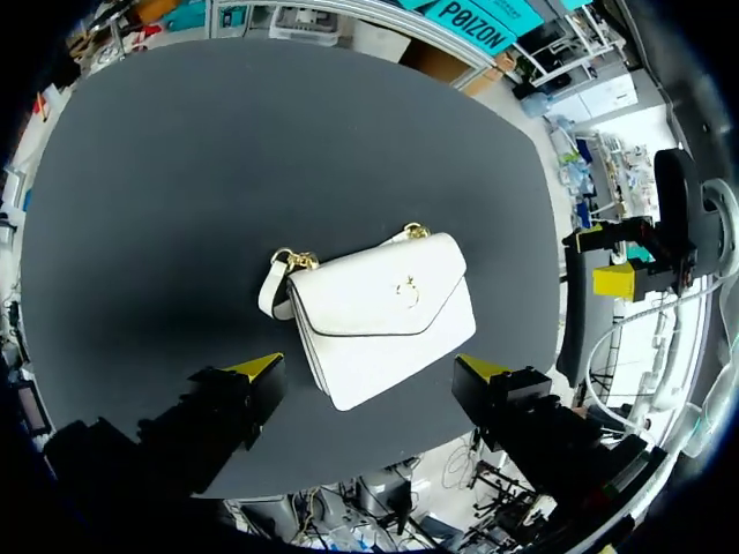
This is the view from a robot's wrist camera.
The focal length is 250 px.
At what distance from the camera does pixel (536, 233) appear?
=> 481 mm.
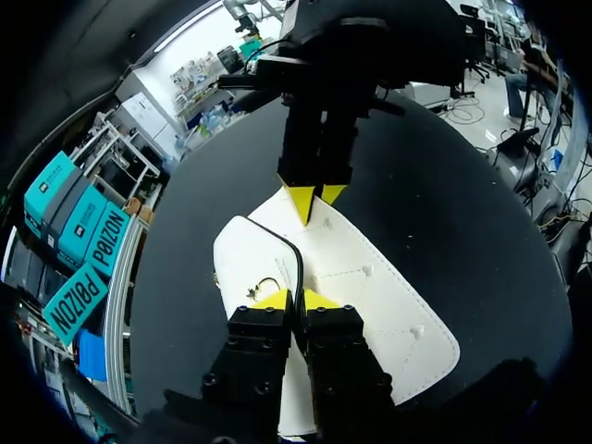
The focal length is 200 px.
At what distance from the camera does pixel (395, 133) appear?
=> 233 mm.
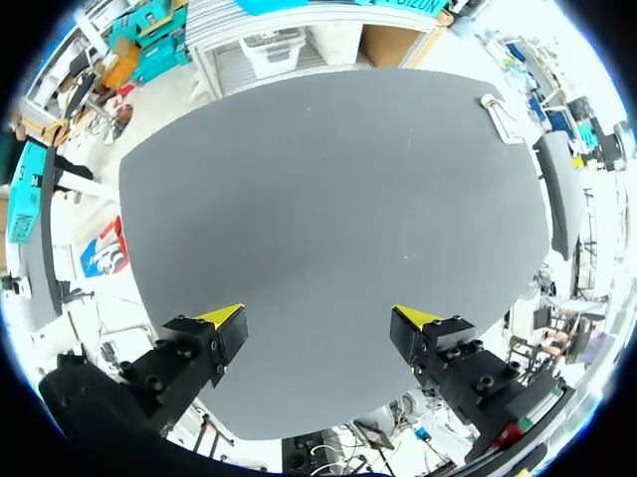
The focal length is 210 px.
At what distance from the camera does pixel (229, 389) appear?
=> 291 mm.
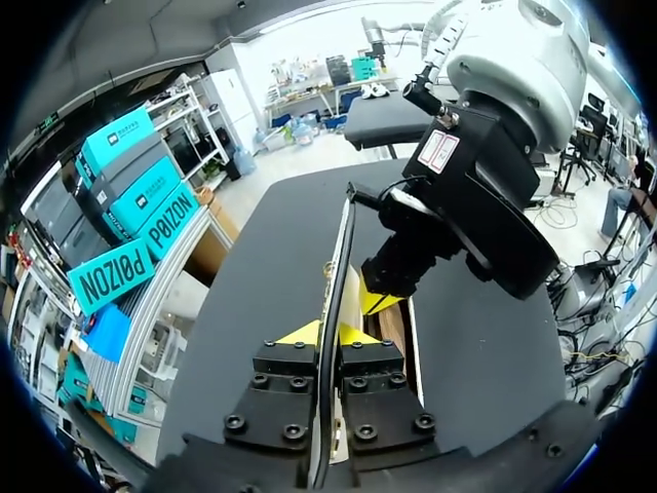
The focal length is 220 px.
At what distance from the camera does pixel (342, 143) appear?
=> 3133 mm.
